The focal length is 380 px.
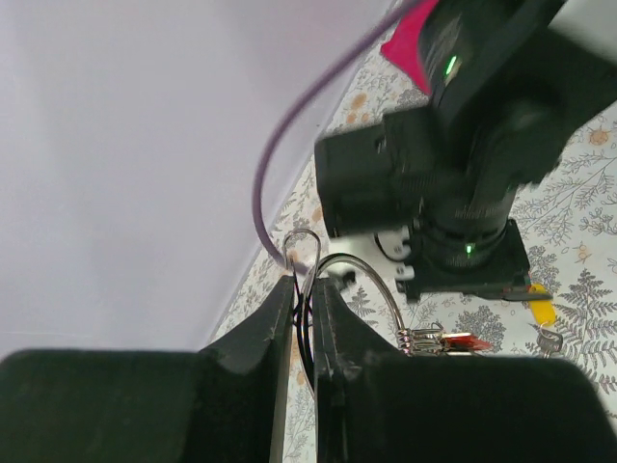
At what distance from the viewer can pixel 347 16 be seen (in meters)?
0.800

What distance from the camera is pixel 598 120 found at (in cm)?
44.5

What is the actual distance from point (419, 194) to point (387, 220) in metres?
0.028

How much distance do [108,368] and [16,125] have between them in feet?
2.276

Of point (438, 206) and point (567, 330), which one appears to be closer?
point (438, 206)

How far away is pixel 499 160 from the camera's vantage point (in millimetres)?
158

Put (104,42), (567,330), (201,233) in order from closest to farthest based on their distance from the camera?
(567,330), (104,42), (201,233)

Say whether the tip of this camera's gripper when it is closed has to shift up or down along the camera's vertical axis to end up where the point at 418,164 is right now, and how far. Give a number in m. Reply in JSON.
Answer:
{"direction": "up", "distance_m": 0.056}

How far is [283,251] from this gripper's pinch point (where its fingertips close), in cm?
59.0

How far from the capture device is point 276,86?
76.4 centimetres

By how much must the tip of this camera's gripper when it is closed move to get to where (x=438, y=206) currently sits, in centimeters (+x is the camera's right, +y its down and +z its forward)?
(7.8, -3.6, 7.0)

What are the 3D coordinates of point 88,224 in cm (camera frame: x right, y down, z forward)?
(-39.0, -2.2, 65.1)

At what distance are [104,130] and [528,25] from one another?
65.6 cm

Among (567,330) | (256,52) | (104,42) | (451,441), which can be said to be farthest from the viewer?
(256,52)

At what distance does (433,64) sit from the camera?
0.173 meters

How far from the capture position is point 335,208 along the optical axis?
0.221 m

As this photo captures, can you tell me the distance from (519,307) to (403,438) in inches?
18.56

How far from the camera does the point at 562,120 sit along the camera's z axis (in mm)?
143

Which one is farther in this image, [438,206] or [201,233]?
[201,233]

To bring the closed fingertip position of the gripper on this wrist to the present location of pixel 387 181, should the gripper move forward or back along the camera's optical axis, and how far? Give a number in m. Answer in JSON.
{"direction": "forward", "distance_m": 0.054}

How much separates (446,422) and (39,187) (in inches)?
28.58

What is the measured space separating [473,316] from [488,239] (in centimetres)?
25.6

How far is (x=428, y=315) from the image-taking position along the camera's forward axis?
1.661 feet

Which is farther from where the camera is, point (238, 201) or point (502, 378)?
point (238, 201)

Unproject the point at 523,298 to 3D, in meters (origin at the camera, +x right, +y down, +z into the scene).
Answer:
(0.241, 0.070, 0.421)

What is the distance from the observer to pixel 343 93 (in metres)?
0.827

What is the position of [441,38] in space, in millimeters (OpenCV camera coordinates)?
(59, -90, 169)
